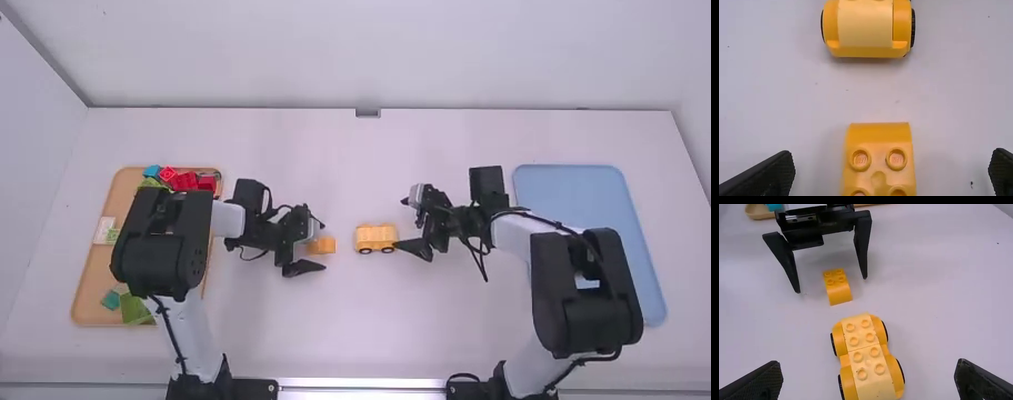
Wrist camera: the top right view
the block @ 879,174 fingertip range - 10 mm.
